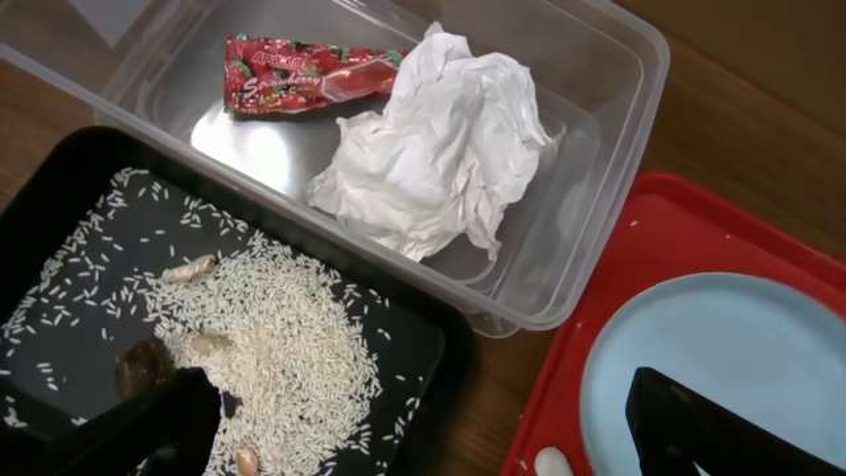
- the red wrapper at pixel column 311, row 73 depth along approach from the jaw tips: 25 centimetres
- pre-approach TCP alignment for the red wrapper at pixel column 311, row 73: left by 8 centimetres, then up by 4 centimetres
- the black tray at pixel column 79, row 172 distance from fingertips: 27 centimetres
